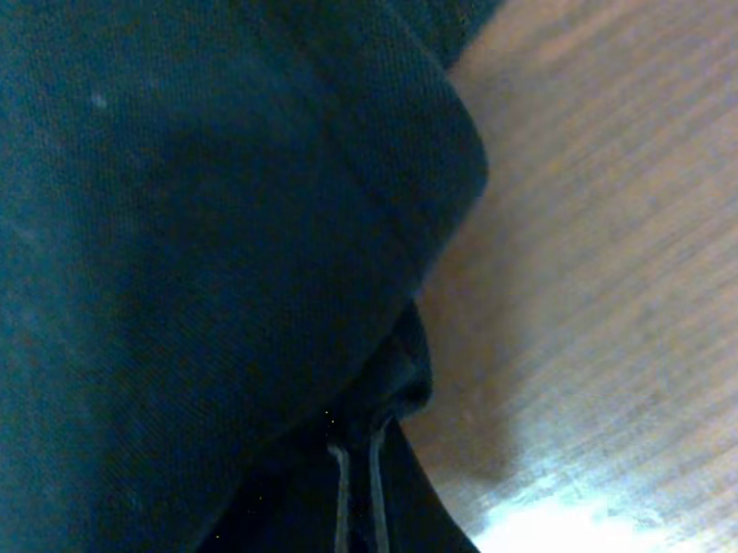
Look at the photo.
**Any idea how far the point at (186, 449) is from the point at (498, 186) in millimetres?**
roughly 77 mm

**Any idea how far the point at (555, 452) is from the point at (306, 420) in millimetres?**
roughly 48 mm

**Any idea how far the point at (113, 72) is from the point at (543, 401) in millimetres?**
roughly 101 mm

